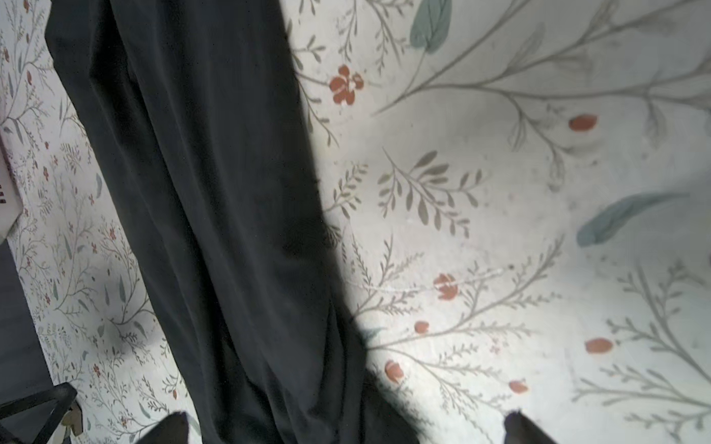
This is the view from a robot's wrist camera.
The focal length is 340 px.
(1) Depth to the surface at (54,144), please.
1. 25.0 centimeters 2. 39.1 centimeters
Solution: 2
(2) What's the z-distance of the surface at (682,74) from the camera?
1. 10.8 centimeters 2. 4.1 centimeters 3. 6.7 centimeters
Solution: 1
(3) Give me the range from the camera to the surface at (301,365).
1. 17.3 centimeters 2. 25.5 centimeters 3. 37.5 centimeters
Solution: 1
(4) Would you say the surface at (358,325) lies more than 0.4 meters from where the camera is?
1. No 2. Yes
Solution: 1
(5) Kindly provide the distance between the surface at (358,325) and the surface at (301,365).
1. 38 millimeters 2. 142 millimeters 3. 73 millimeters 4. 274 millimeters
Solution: 1
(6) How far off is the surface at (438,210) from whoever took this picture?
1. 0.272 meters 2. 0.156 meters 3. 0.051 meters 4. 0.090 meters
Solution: 2
